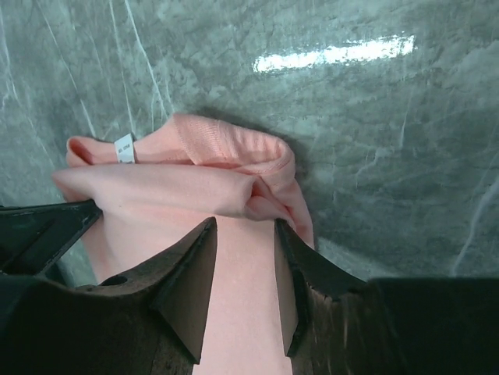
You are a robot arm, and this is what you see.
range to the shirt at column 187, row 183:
16.0 centimeters.
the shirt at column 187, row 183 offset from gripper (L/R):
Left: 3.1 centimeters.
